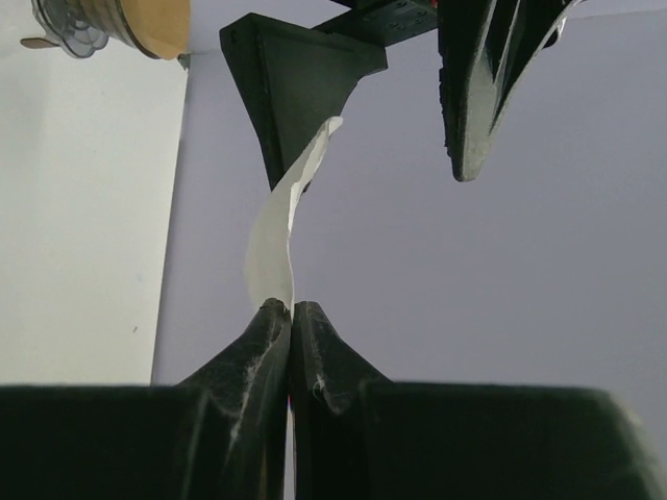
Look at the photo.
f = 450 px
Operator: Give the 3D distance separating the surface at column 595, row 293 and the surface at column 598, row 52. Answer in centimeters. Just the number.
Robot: 41.7
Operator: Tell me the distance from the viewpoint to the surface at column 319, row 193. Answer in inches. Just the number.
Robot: 32.1
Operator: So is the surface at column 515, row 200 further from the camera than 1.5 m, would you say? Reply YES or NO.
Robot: NO.
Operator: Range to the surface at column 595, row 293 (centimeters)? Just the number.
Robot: 71.7
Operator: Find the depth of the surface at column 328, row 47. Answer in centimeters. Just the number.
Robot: 20.5
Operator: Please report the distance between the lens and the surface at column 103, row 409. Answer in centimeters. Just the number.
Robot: 3.1
